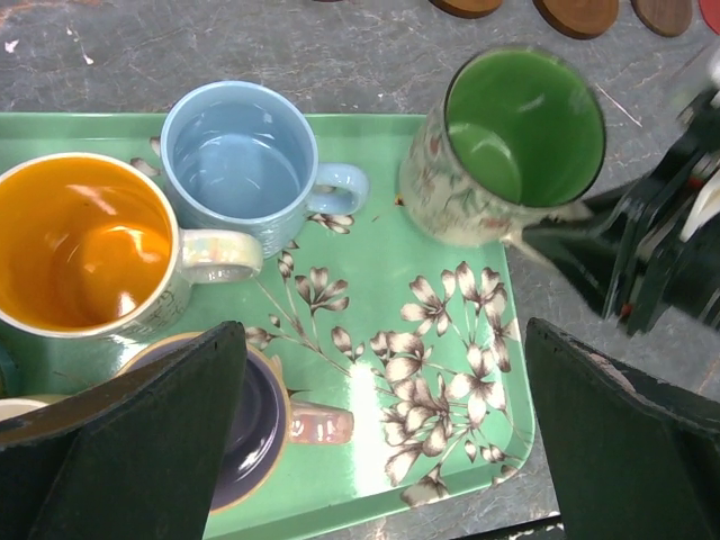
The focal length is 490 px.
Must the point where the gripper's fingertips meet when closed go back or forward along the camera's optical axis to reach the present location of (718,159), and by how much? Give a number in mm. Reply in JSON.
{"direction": "forward", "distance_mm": 30}

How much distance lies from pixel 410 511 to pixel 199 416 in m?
0.31

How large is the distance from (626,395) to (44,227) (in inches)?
11.65

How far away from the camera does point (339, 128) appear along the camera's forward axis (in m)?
0.40

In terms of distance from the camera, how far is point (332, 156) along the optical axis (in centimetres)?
39.9

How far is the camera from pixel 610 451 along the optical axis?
0.09 metres

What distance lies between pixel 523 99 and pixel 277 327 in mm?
235

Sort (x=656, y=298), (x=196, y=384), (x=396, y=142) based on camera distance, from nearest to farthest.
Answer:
(x=196, y=384), (x=656, y=298), (x=396, y=142)

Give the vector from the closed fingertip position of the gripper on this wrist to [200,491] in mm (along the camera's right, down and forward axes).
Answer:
(-44, 33, -33)

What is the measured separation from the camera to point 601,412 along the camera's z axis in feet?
0.31

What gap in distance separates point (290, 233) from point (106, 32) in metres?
0.21

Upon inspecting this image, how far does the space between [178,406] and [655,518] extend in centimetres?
9.1

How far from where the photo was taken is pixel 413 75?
0.44m

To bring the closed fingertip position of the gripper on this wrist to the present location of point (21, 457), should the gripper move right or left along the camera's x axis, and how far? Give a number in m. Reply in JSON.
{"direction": "left", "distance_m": 0.048}

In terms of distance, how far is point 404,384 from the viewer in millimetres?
382

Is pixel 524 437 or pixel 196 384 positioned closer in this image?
pixel 196 384

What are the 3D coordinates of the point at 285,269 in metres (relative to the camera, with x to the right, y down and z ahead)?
(-0.056, 0.000, 0.373)

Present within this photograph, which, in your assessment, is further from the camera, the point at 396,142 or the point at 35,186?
the point at 396,142

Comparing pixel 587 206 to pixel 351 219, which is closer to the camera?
pixel 587 206

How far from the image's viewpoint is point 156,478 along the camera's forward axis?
94mm

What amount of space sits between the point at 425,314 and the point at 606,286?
0.509 ft

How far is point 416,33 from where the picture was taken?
0.45 m

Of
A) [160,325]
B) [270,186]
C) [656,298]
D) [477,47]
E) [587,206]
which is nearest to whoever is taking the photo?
[656,298]

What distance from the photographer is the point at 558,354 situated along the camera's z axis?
11.7cm

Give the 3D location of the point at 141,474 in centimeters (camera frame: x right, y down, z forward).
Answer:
(-3.9, 3.6, 8.9)

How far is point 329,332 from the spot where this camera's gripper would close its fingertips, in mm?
228

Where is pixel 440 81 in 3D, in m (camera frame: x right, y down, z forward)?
(0.075, -0.174, 0.446)
